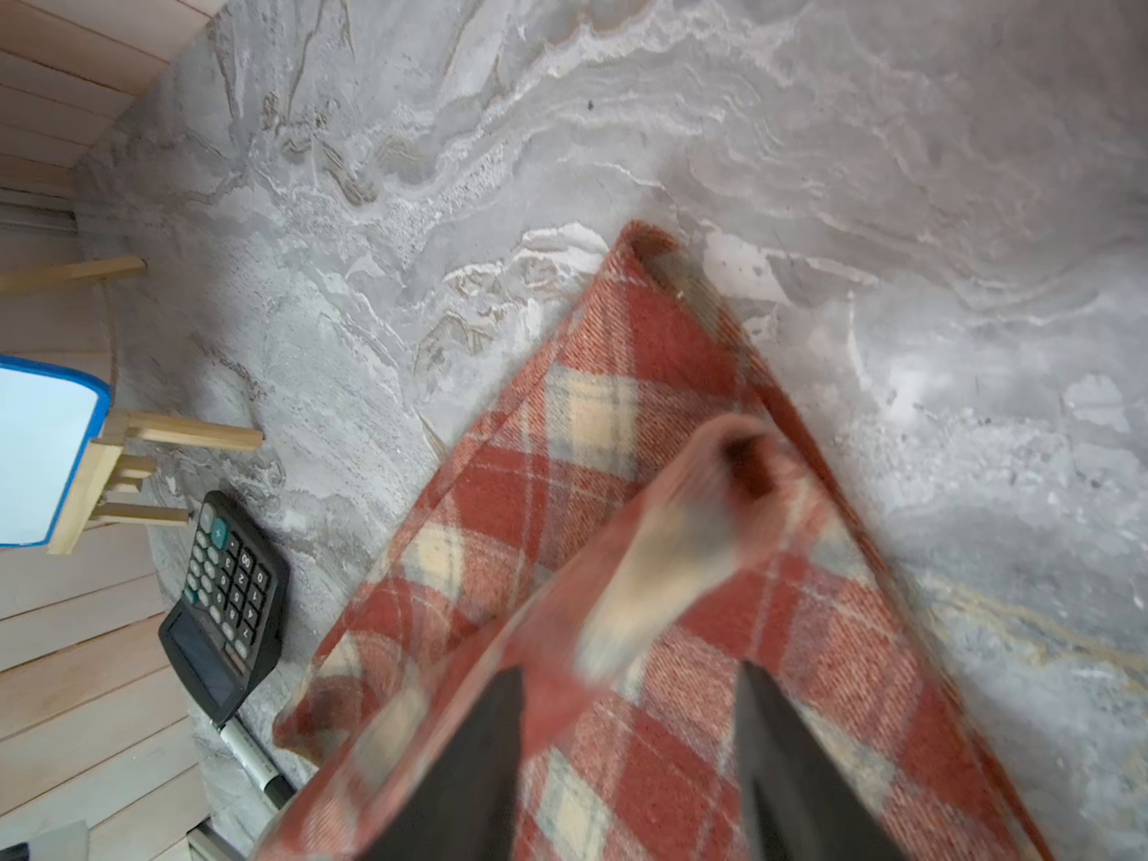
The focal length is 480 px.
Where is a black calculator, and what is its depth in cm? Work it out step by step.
Location: (223, 595)
Endpoints: (199, 707), (256, 525)
Apparent size = √((256 - 199)² + (707 - 525)²) = 191 px
Real size ≈ 15.3 cm
Distance = focal length × real size / apparent size = 480 × 15.3 / 191 = 38.5 cm
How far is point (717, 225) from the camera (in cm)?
17.8
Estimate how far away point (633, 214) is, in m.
0.193
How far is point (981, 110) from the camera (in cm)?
13.7
